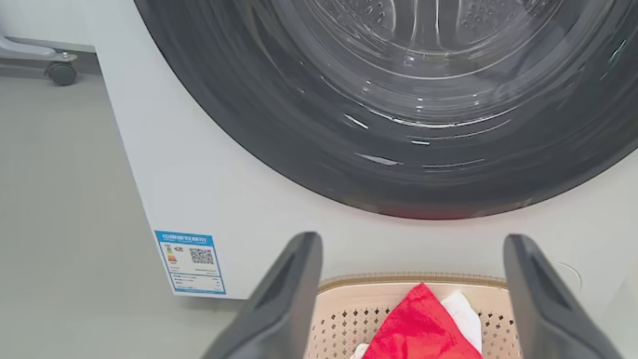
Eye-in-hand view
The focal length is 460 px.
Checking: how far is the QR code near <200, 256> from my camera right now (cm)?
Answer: 55.4 cm, roughly.
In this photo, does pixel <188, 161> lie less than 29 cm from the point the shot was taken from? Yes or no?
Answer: no
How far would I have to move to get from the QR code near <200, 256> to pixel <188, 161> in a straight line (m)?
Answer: 0.131 m
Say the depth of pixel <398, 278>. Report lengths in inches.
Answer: I'd say 18.4 in.
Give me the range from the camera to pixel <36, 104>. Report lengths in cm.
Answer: 98.3 cm, roughly.
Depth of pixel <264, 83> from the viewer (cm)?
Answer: Pixel <264, 83> sits about 39.4 cm away.
